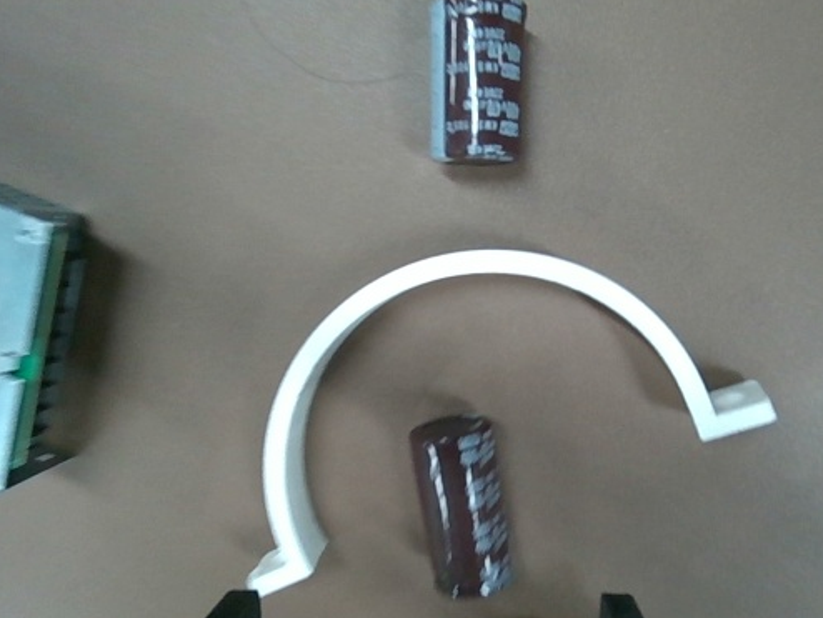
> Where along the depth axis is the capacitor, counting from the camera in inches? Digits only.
9
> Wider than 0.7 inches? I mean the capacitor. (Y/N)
Y
